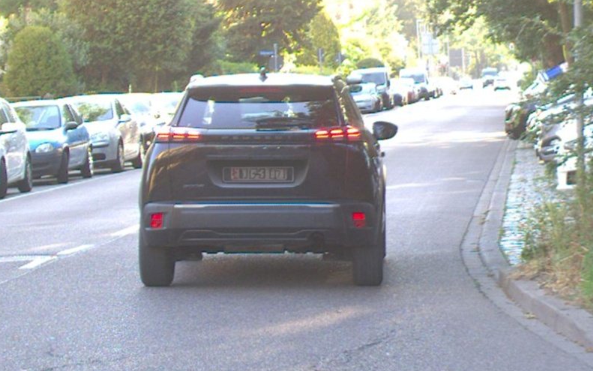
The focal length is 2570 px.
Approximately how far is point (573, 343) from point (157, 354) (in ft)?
8.19

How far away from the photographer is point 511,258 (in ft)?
70.3

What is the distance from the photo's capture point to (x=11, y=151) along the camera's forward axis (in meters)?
36.8

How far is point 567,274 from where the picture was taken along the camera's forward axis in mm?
17685

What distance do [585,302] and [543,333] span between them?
928 millimetres

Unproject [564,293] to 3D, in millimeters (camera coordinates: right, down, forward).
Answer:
(1771, 710, 16938)

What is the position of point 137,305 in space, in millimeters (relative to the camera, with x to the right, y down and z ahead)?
(-1085, 811, 17611)

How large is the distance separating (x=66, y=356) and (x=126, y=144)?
32881 millimetres

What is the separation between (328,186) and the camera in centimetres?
1757

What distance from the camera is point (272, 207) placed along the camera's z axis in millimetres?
17611

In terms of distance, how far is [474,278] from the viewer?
20.0m

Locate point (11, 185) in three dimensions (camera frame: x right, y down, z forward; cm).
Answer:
(-408, -1, 3697)

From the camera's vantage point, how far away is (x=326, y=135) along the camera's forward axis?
17.7 m

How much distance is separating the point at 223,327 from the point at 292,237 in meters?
1.75

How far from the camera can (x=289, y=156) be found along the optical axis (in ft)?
57.6

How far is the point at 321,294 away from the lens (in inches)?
726
